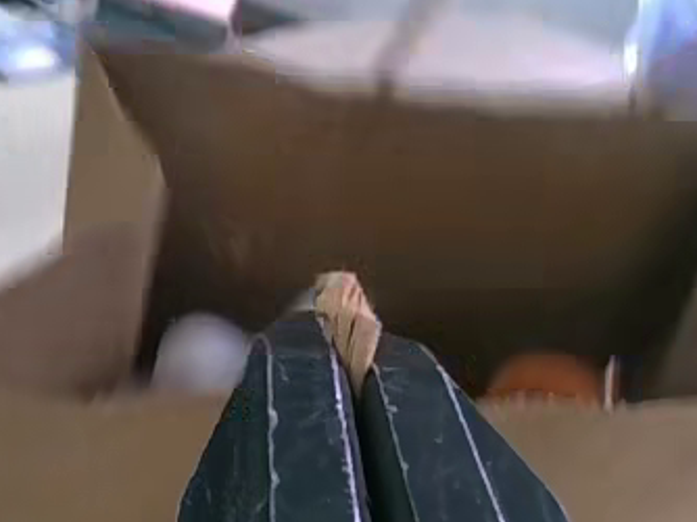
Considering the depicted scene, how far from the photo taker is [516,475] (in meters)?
0.07

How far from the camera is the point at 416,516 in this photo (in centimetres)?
6.3

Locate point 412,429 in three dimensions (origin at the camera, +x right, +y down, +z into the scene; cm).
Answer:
(0.5, 1.4, 7.2)

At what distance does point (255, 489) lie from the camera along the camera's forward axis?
0.06m

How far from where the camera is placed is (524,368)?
28.3 centimetres

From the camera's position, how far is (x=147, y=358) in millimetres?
248

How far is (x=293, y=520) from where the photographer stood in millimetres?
60

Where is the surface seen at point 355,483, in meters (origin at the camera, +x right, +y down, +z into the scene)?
(0.000, 0.017, 0.065)

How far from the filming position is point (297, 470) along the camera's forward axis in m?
0.06

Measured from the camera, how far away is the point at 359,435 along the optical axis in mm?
76

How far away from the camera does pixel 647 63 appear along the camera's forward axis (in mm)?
581
